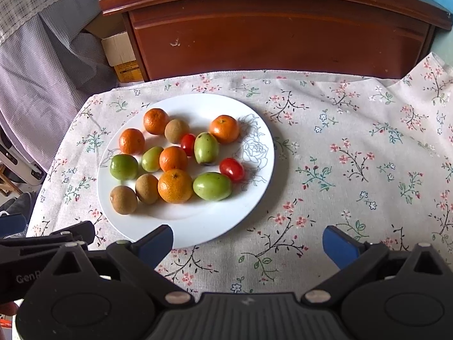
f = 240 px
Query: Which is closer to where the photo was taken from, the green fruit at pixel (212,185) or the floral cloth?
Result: green fruit
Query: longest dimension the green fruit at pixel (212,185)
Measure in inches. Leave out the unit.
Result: 1.4
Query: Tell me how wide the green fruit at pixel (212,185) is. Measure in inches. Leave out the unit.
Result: 1.0
